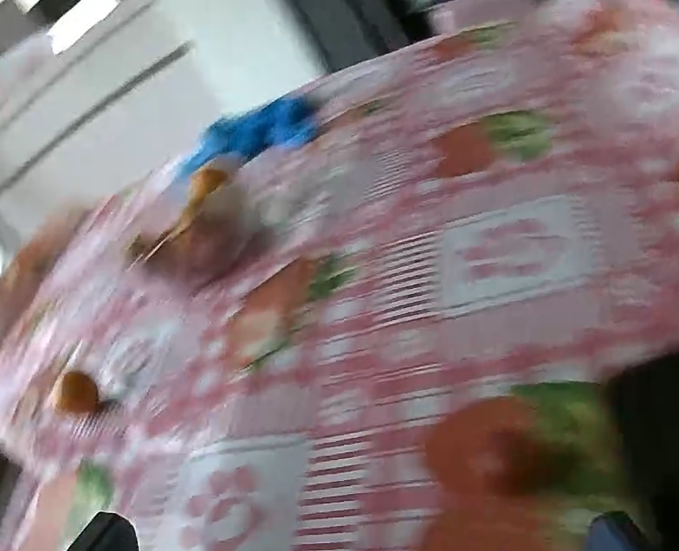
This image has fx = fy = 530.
Going by depth from the camera, is pixel (300, 382) the nearer one relative to pixel (145, 54)? Answer yes or no.
=> yes
Okay, pixel (51, 379) versus pixel (363, 372): which one's closer to the camera? Tell me briefly.
=> Depth-wise, of pixel (51, 379) and pixel (363, 372), the nearer is pixel (363, 372).
Report the depth value at pixel (547, 297). Use inches. Tell me briefly.
=> From the lens, pixel (547, 297) is about 8.2 inches away.
Pixel (425, 129): more than 20 inches from the lens or not? Answer yes or no.
=> no
Distance from pixel (19, 221) to pixel (425, 129)? Use inches. Tell me briefly.
=> The distance separating pixel (425, 129) and pixel (19, 221) is roughly 73.6 inches.
distance from camera to pixel (19, 221)? Use inches. Tell me briefly.
=> The camera sees pixel (19, 221) at a depth of 69.1 inches.
